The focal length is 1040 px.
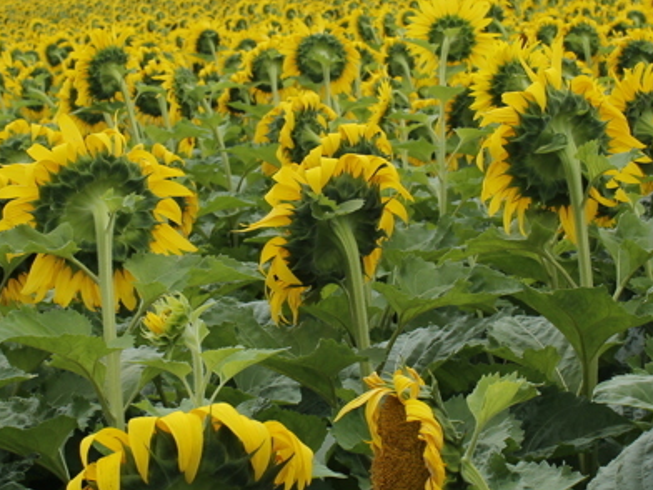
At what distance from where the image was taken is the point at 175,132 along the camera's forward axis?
621 cm

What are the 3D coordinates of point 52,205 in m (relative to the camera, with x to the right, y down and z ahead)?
(-0.64, -0.09, 2.41)

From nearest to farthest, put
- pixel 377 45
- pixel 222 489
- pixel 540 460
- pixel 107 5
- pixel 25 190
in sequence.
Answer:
pixel 222 489 < pixel 540 460 < pixel 25 190 < pixel 377 45 < pixel 107 5

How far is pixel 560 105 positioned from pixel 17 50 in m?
11.8

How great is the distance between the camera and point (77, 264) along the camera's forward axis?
7.83ft

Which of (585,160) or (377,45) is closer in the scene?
(585,160)

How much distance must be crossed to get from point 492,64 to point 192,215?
155 centimetres

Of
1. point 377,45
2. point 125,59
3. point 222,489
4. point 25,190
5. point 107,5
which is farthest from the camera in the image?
point 107,5

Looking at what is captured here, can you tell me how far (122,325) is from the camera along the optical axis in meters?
2.76

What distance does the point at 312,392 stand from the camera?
269 centimetres

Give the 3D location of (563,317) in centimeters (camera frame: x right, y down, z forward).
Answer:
(52, 16, 235)

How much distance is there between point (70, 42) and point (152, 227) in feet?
31.9

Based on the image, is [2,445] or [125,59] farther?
[125,59]

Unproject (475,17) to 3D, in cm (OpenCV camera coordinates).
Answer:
(78, -119, 540)

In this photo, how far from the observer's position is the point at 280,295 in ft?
8.61

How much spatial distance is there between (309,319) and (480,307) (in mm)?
459

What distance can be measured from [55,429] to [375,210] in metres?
0.89

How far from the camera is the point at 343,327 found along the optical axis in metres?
2.86

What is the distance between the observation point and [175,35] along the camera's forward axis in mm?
10788

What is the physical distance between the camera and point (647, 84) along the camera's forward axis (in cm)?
331

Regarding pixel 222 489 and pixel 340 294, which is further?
pixel 340 294

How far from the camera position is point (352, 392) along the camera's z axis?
2365mm

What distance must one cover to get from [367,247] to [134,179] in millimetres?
587
